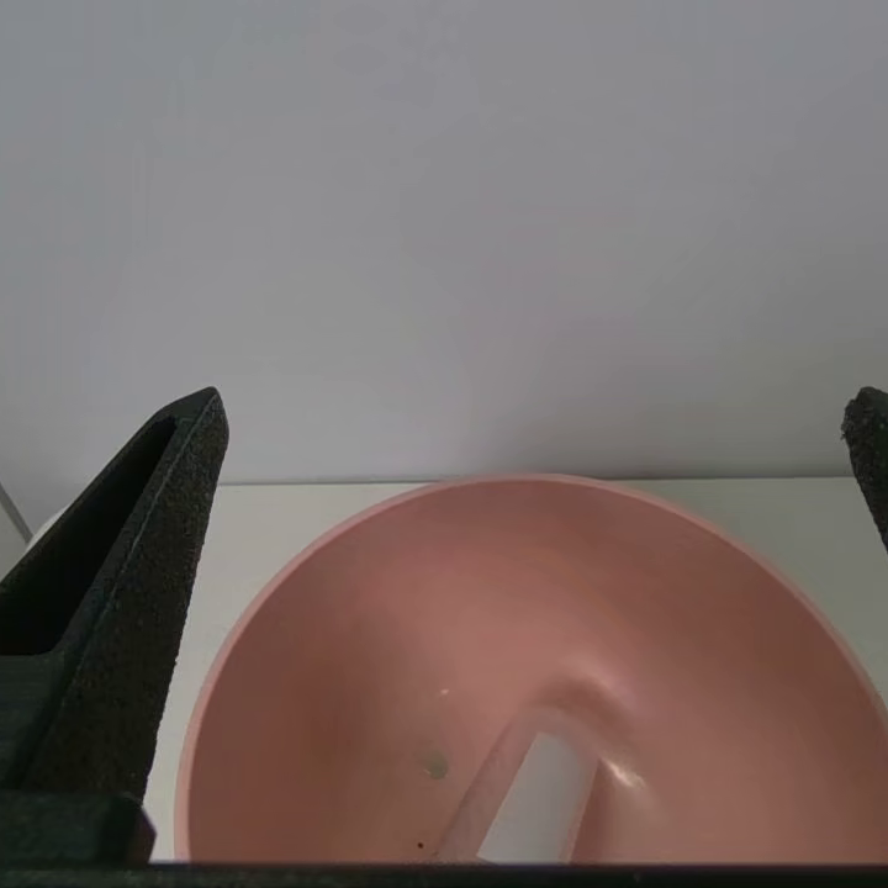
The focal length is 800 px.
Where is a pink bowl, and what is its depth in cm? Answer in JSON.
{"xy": [540, 667], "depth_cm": 24.0}
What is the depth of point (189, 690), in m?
0.261
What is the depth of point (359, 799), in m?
0.215
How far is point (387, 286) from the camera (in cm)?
24.9
